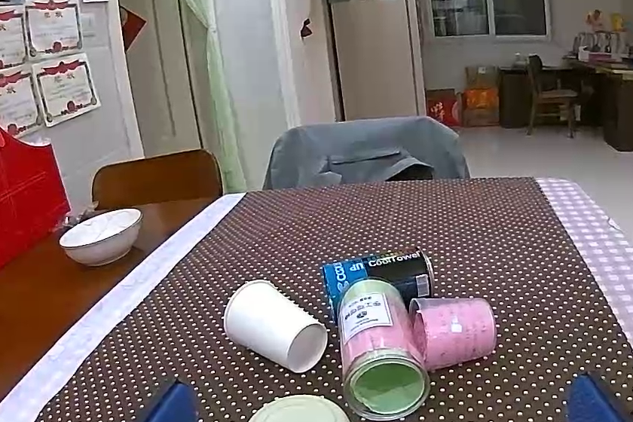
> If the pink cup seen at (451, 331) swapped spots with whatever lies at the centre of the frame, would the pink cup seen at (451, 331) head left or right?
Left.
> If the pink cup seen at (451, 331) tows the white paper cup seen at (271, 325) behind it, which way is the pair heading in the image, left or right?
Right.
